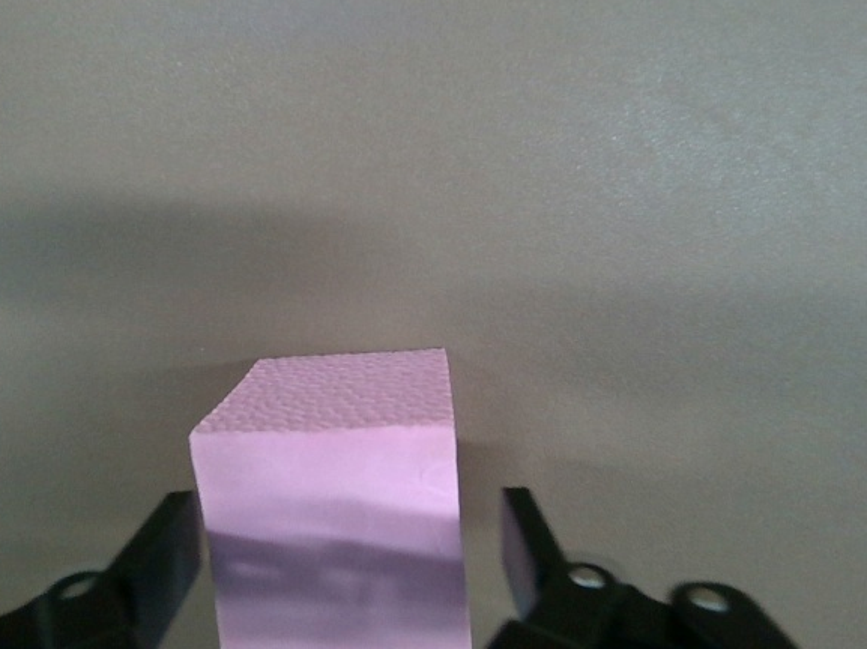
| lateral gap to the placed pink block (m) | 0.003 left |
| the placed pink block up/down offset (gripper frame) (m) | 0.029 up |
